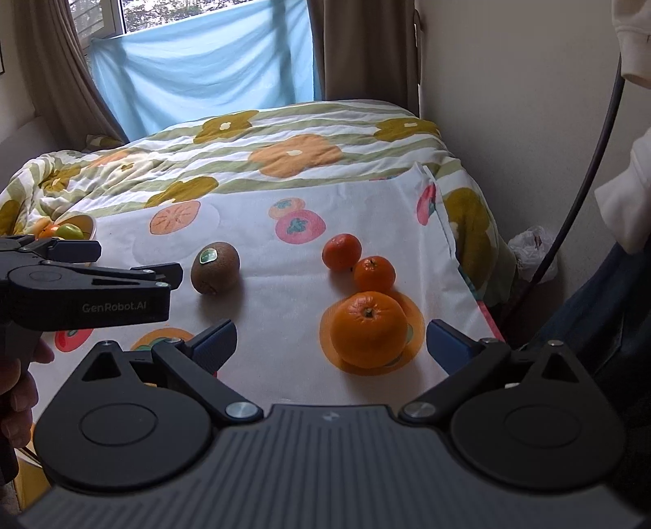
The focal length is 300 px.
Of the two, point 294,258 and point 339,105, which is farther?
point 339,105

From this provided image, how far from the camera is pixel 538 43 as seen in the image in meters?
0.482

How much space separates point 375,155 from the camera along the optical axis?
86.0 centimetres

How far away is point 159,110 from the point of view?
4.661ft

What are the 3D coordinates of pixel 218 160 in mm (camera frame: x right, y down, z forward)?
(-357, -288, 909)

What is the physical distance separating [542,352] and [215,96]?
5.781 ft

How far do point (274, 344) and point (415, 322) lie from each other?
12.2 centimetres

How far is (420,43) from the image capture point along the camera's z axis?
1137 millimetres

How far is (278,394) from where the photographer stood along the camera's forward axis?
0.211 m

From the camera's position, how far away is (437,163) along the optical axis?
76.0 centimetres

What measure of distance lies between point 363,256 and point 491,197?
2.682 feet

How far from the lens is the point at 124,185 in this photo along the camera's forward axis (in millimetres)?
918

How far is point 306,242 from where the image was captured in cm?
33.5

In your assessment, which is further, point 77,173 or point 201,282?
point 77,173

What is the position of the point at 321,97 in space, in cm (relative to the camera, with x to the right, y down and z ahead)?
(-3.8, -80.5, 146.8)

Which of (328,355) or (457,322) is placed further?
(328,355)

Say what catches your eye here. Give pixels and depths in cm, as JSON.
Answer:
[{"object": "white plastic bag", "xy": [533, 248], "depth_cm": 65.2}]

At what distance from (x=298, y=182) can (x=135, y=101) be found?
53.93 inches
